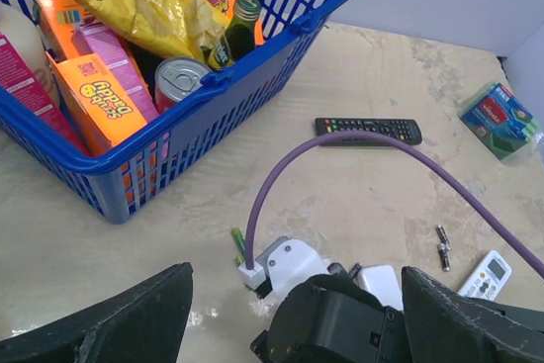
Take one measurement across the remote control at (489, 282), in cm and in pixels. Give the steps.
Real span ~ 5.0 cm
Edges: (474, 270), (499, 290)
Span in pixels = sqrt((499 - 474)**2 + (290 - 270)**2) = 32 px
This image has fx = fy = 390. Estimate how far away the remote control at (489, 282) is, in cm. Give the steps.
Depth = focal length * real span / span in pixels = 390 * 5.0 / 32 = 60.9 cm
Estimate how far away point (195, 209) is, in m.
0.48
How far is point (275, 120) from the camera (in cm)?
58.5
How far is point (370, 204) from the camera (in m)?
0.59
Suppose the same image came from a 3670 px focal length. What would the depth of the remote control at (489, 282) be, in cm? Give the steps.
Depth = focal length * real span / span in pixels = 3670 * 5.0 / 32 = 573.4 cm
